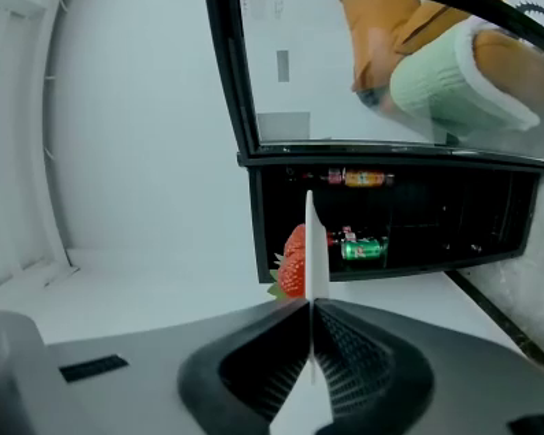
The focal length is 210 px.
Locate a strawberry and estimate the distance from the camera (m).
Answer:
(293,259), 0.158 m

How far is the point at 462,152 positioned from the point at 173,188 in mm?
1284

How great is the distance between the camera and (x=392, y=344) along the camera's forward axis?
60mm

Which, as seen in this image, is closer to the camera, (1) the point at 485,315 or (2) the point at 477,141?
(2) the point at 477,141

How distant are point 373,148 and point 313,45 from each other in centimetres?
24.8

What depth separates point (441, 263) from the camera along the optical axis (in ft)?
1.69

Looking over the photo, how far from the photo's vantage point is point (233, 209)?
3.701 feet

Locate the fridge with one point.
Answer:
[451, 218]

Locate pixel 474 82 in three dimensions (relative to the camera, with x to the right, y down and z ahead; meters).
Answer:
(0.420, -0.291, 0.256)

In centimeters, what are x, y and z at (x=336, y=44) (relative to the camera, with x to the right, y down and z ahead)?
(9.8, -29.9, 27.6)

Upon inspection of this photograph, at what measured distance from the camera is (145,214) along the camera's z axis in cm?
122.7

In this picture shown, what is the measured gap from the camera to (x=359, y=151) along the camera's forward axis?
416mm

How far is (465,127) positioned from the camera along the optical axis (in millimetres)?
360

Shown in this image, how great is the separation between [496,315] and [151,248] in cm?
192.3

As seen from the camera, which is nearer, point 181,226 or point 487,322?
point 487,322

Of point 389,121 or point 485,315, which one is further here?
point 485,315

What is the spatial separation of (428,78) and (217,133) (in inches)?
36.61

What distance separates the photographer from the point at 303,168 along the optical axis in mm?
566

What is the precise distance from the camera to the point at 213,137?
101.5 centimetres
